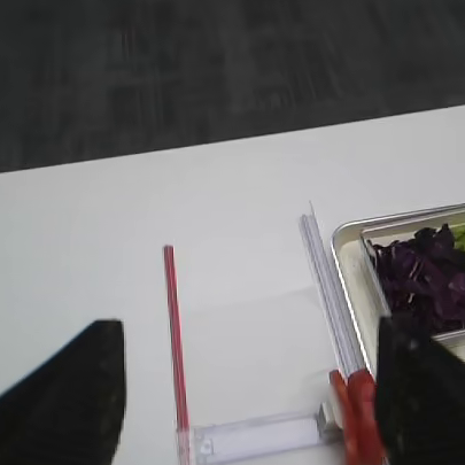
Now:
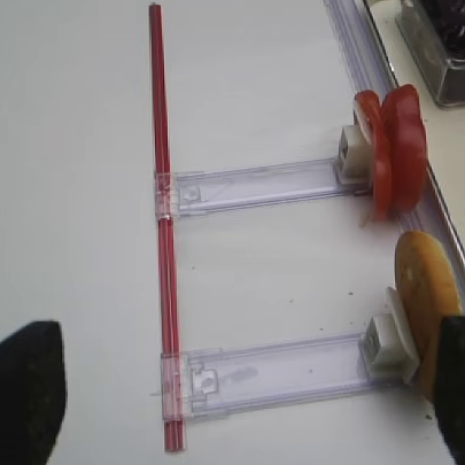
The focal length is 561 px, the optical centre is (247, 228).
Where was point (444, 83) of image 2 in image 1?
hidden
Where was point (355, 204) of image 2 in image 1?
[332, 455]
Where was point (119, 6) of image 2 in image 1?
[138, 250]
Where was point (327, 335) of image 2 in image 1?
out of view
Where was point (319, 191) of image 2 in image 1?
[305, 444]
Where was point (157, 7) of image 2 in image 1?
[170, 248]
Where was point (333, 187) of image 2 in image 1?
[315, 440]
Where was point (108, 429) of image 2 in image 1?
out of view
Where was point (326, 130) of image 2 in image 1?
[309, 379]
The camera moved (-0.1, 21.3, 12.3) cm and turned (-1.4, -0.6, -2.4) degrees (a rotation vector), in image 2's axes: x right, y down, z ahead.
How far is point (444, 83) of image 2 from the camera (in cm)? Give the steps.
Same point in image 1: hidden, so can't triangulate
Depth: about 41.8 cm
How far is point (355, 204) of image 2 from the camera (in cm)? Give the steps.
Same point in image 1: (332, 455)
Lens distortion: small
With the camera's turn undone = (332, 455) rotated by (1.4, 0.6, 2.4) degrees = (328, 443)
Parallax in y = 443 - 204 = 239 px
Pixels from centre = 443 - 228 = 215 px
Depth = (focal length * move down - pixels from centre * move ahead) / parallax = (561 * 21.3 - 215 * 12.3) / 239 = (11949.3 - 2644.5) / 239 = 9304.8 / 239 = 38.9 cm
